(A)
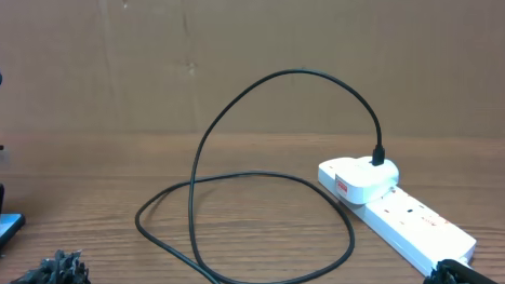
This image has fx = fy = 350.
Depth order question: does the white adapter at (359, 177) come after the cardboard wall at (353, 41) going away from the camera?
no
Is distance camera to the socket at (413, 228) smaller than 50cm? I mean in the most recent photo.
yes
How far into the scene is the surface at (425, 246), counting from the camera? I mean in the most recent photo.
~31.7cm
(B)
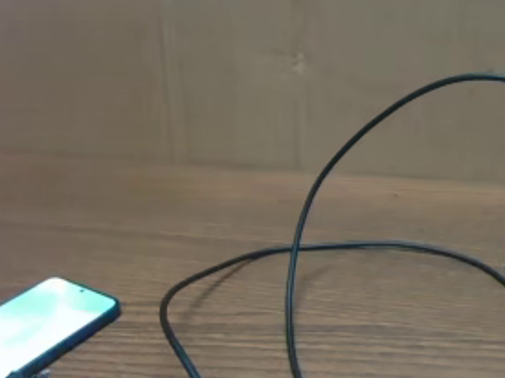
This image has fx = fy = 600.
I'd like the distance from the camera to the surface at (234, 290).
~45.6cm
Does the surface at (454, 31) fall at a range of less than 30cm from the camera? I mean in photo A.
no
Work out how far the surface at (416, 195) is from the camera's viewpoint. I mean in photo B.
~57.9cm
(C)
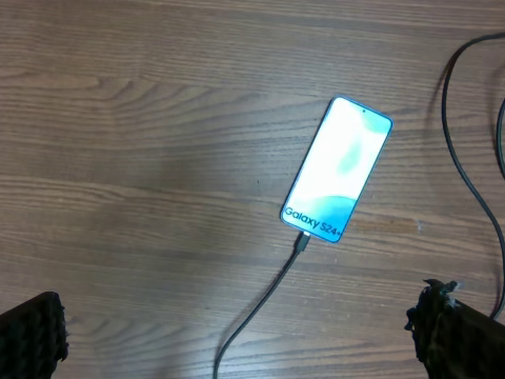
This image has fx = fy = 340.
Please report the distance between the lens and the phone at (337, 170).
~39.9cm
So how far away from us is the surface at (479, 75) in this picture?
~41.3cm
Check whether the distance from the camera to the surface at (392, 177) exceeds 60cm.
no
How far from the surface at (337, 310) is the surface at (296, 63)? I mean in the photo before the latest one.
~29.2cm
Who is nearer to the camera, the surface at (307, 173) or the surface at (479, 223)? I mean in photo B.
the surface at (479, 223)
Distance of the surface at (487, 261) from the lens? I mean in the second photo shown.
~45.8cm
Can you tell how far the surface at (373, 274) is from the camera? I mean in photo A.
~32.2cm
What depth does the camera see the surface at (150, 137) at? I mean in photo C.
~39.1cm
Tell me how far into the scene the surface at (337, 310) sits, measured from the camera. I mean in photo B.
~41.8cm
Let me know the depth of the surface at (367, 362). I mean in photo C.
~42.3cm
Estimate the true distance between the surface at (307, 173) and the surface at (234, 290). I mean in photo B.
~22.5cm
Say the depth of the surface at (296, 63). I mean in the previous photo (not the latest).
~61.5cm
